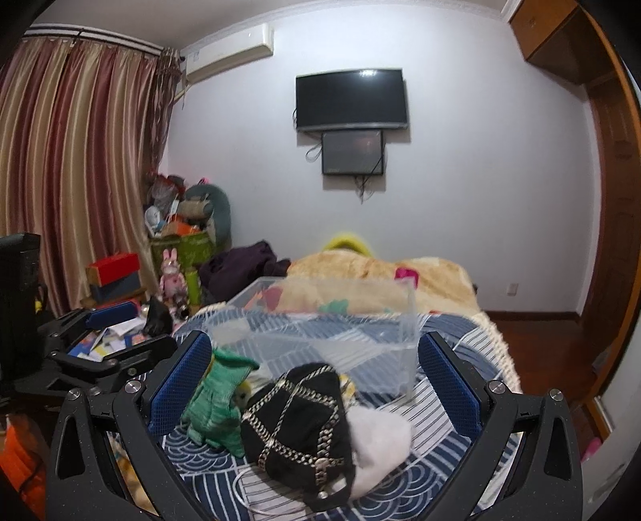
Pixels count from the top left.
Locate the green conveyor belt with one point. I don't see any green conveyor belt in this image.
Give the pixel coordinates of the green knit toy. 216,401
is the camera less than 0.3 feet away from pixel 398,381 no
